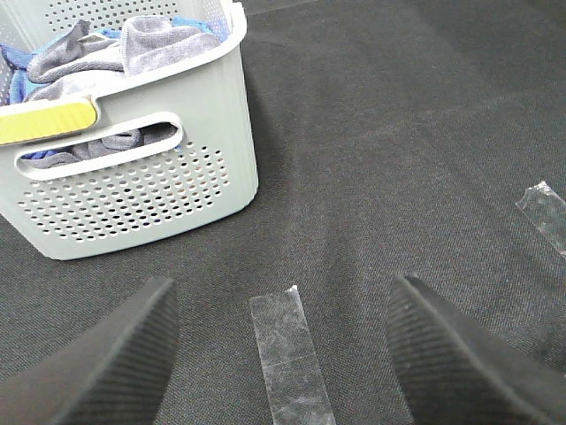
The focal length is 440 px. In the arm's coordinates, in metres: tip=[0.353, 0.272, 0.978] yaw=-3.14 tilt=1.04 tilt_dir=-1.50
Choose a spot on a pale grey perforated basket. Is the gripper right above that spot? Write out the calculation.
Pale grey perforated basket: pixel (150, 194)
Going straight down, the gripper lands: below the image
Offset right in the image ≈ -0.129 m
Offset up in the image ≈ 0.187 m
Image right, in the arm's axes = (cos(yaw), sin(yaw)) = (cos(-3.14), sin(-3.14)) = (-1.000, -0.002)
Image up, in the arm's axes = (-sin(yaw), cos(yaw)) = (0.002, -1.000)
Move = offset right * image right + offset up * image up = -0.129 * (-1.000, -0.002) + 0.187 * (0.002, -1.000) = (0.129, -0.187) m
New position = tip + move = (0.353, 0.272) + (0.129, -0.187) = (0.482, 0.085) m
Distance to move = sqrt(0.129^2 + (-0.187)^2) = 0.227 m
Lined up (within 0.02 m)? 0.227 >= 0.02, so no
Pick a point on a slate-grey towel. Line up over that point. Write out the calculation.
Slate-grey towel: pixel (106, 52)
Going straight down, the gripper lands: below the image
Offset right in the image ≈ -0.197 m
Offset up in the image ≈ 0.356 m
Image right, in the arm's axes = (cos(yaw), sin(yaw)) = (cos(-3.14), sin(-3.14)) = (-1.000, -0.002)
Image up, in the arm's axes = (-sin(yaw), cos(yaw)) = (0.002, -1.000)
Move = offset right * image right + offset up * image up = -0.197 * (-1.000, -0.002) + 0.356 * (0.002, -1.000) = (0.198, -0.356) m
New position = tip + move = (0.353, 0.272) + (0.198, -0.356) = (0.551, -0.084) m
Distance to move = sqrt(0.198^2 + (-0.356)^2) = 0.407 m
Lined up already (within 0.02 m)? 0.407 >= 0.02, so no
